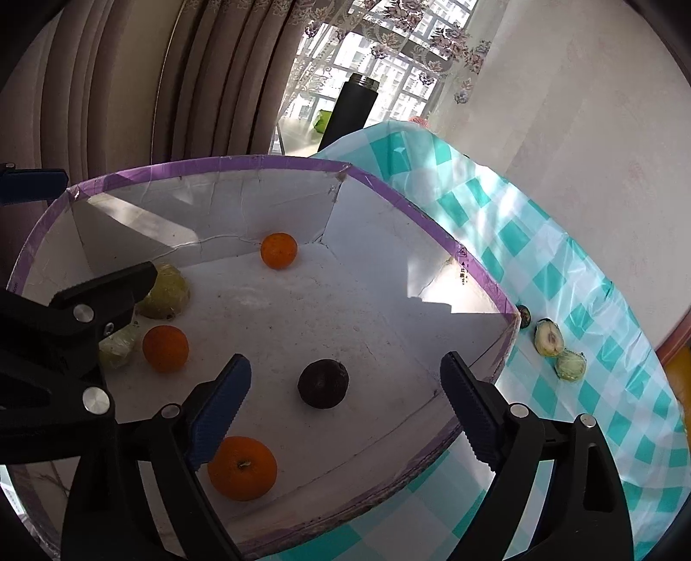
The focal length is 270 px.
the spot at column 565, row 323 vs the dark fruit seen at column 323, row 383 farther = the spot at column 565, row 323
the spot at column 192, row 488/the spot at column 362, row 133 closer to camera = the spot at column 192, row 488
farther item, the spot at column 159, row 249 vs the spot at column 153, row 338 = the spot at column 159, row 249
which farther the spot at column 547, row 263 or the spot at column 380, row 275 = the spot at column 547, row 263
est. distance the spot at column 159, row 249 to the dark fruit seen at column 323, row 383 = 0.20 m
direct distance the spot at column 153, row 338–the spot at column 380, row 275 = 0.23 m
